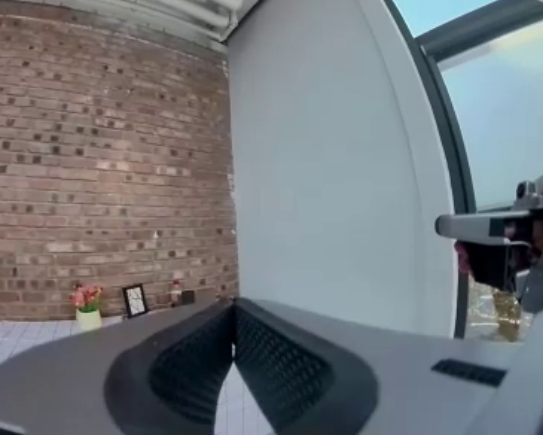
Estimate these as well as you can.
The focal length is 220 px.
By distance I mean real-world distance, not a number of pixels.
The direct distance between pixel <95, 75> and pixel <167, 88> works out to 0.443 meters.
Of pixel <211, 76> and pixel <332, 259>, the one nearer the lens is pixel <332, 259>.
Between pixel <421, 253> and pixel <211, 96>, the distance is 1.494 meters.
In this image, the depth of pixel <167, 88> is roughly 1.159 meters.
